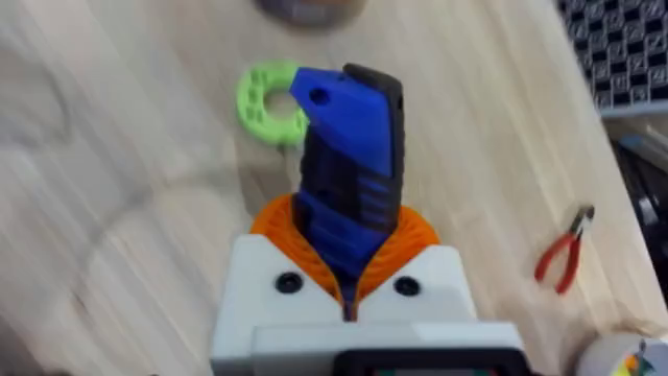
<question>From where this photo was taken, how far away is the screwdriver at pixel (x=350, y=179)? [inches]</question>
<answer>Looks like 6.5 inches.</answer>
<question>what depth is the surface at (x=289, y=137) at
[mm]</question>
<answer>It's roughly 389 millimetres from the lens.</answer>
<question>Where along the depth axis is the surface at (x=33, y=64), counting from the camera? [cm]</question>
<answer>Maybe 34.2 centimetres.</answer>
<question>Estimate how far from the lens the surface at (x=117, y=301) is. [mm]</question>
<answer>It's 369 millimetres away.</answer>
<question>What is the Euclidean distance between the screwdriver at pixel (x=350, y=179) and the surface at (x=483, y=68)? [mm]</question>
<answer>Around 387 millimetres, point to point.</answer>
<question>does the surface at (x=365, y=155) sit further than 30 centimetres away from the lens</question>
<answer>No.</answer>
